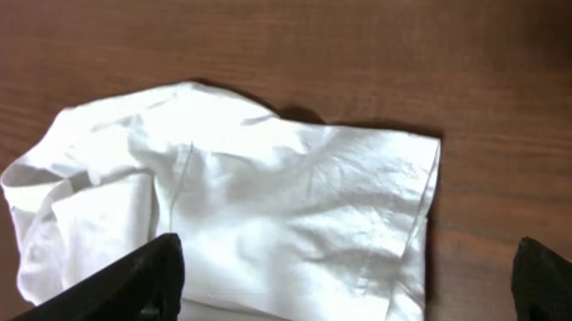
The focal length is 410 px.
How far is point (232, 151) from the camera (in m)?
0.32
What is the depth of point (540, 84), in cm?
27.8
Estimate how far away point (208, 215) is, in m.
0.32
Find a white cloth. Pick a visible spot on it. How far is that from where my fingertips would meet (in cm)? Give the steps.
Where the fingertips would meet: pixel (347, 270), depth ≈ 9.5 cm
White cloth: pixel (291, 201), depth ≈ 30.1 cm
Ahead = object depth - fingertip depth = 30.1 - 9.5 = 20.6 cm
Right of the fingertips ≈ -4.1 cm
Down from the fingertips ≈ 2.5 cm
Total distance = √(ahead² + right² + down²) = √(20.6² + (-4.1)² + 2.5²) = 21.2 cm
